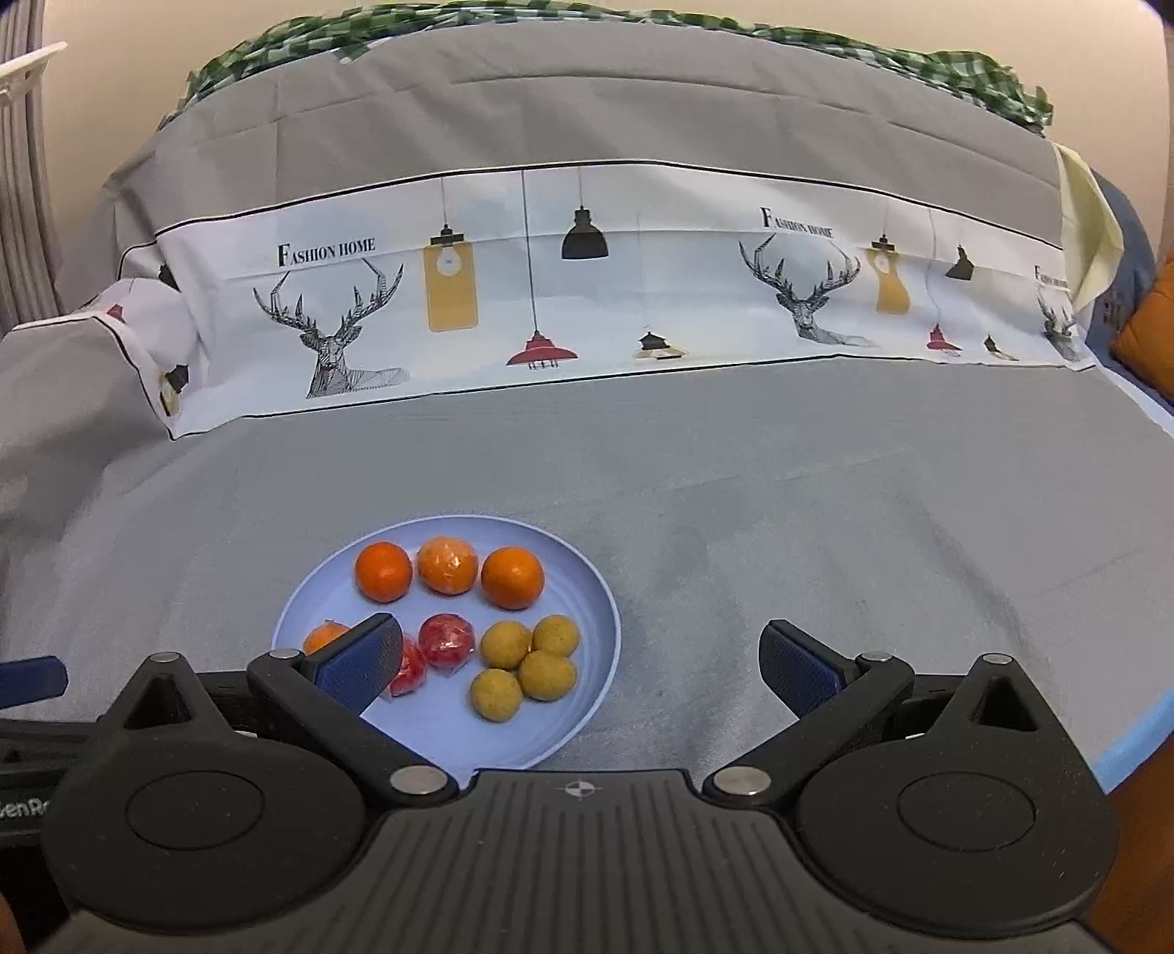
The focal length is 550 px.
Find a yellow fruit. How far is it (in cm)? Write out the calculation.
Pixel: (507, 641)
Endpoints: (480, 645), (530, 645)
Size in the image = 530 - 480 = 50 px
Real size ≈ 2.7 cm
Distance = focal length × real size / size in the image = 550 × 2.7 / 50 = 29.7 cm
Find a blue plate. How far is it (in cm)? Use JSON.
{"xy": [434, 720], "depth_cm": 26.0}
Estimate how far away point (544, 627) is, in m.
0.288
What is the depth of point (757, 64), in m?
0.545
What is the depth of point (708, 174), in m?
0.594
